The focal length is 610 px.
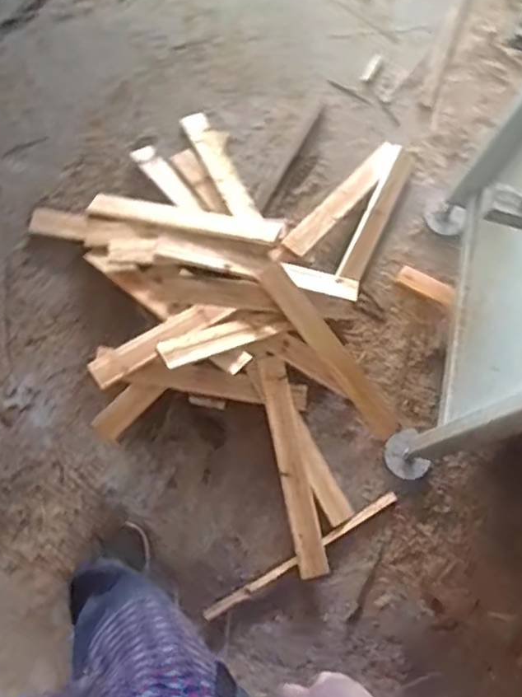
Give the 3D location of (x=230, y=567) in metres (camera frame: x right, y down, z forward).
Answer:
(-0.068, 0.479, 1.335)

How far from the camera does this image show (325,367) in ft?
4.94

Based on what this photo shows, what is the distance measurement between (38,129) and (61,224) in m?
0.29

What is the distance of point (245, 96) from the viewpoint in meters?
1.71

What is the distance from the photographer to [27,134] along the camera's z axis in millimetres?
1586

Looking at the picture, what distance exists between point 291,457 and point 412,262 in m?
0.61

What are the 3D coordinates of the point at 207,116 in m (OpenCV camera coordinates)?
(-0.146, -0.633, 1.678)

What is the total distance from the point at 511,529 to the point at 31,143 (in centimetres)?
152.4

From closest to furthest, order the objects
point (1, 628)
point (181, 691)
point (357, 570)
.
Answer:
1. point (181, 691)
2. point (1, 628)
3. point (357, 570)

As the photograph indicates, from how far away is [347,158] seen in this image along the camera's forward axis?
1685 mm

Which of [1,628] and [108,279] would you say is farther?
[108,279]

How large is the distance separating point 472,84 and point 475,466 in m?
1.12

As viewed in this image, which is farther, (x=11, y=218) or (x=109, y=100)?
(x=109, y=100)

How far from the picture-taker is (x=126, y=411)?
1357 mm

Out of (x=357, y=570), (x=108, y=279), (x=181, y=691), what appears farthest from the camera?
(x=108, y=279)

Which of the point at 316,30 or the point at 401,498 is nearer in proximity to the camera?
the point at 401,498

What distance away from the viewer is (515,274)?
4.136 ft

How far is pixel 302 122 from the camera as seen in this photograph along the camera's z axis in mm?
1707

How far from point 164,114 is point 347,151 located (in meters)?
0.51

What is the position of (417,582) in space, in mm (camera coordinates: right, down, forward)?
(355, 531, 1391)

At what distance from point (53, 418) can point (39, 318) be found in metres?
0.25

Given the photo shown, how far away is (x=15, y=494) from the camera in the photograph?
1.33 metres

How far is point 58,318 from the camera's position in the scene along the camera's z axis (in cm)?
146.7
